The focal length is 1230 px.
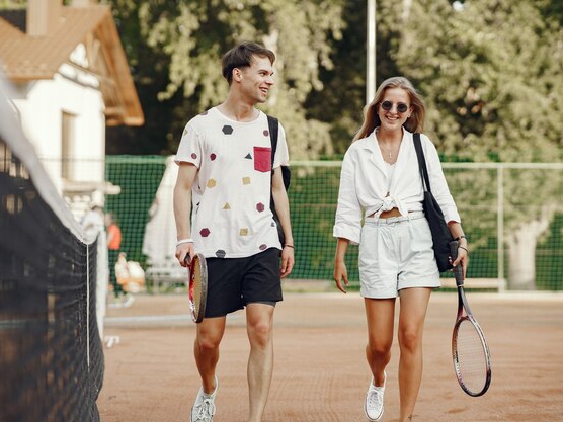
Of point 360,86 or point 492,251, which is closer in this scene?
point 492,251

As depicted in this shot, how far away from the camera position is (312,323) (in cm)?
1704

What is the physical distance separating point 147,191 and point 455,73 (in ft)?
29.7

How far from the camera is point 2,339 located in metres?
3.00

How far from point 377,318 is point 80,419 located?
5.78ft

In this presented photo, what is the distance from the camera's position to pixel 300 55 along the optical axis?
3093 cm

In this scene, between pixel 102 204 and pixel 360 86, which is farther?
pixel 360 86

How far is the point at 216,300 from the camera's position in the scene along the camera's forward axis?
6.20 meters

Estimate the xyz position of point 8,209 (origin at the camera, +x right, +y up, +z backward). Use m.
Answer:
(-0.72, 0.00, -3.24)

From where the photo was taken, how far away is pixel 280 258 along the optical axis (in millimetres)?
6485

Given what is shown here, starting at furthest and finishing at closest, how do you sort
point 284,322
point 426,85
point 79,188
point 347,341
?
point 426,85 → point 79,188 → point 284,322 → point 347,341

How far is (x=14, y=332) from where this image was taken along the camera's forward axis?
3.35m

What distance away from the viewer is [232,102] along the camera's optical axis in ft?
20.6

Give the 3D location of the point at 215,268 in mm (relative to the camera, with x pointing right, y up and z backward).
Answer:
(-334, -291, -6189)

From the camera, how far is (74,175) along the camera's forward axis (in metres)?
23.6

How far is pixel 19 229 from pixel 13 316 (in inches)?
13.1

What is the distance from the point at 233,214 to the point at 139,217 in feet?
58.4

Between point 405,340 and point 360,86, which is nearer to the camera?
point 405,340

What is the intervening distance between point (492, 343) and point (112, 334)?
4449 mm

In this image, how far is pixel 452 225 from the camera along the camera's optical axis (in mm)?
6575

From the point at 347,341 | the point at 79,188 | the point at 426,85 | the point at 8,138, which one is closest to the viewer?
the point at 8,138

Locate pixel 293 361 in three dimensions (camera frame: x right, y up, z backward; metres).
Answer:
(0.11, -1.36, -11.10)

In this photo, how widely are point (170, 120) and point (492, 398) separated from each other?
2925cm
